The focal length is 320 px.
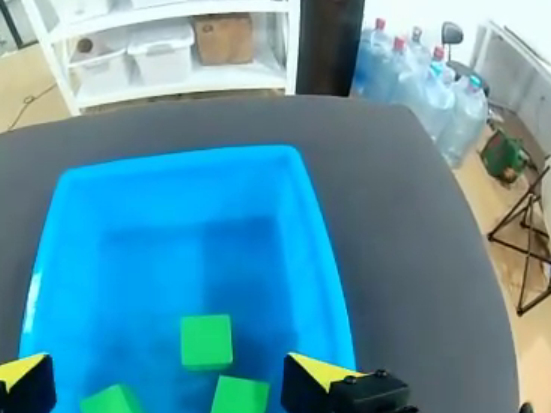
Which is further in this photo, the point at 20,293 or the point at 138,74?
the point at 138,74

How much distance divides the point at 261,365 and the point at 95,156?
267 millimetres

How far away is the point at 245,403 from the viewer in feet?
0.48

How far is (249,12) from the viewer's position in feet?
4.34

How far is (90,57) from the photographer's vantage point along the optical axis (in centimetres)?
114.3

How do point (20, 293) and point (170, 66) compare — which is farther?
point (170, 66)

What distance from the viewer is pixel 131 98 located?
136.1 centimetres

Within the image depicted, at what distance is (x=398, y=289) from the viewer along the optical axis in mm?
242

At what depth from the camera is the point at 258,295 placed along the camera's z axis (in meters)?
0.22

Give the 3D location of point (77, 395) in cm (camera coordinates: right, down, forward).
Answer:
(-12.3, 12.5, 15.0)

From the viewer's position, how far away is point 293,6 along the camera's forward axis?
1175mm

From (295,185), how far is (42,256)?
16.7 centimetres

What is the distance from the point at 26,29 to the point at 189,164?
136.21 inches

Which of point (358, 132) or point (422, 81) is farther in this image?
point (422, 81)

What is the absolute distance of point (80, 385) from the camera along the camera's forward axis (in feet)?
0.51

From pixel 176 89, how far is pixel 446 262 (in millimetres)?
1409

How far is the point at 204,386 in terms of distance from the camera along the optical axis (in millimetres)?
175

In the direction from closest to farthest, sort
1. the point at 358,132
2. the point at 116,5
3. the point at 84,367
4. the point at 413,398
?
the point at 84,367, the point at 413,398, the point at 358,132, the point at 116,5

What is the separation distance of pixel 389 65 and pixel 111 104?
1.37m

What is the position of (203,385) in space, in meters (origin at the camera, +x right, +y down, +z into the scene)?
(-0.041, 0.114, 0.176)

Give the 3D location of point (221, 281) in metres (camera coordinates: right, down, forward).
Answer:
(-0.038, 0.054, 0.222)

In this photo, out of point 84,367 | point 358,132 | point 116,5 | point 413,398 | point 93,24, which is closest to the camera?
point 84,367

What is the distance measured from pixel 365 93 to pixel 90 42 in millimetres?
1337
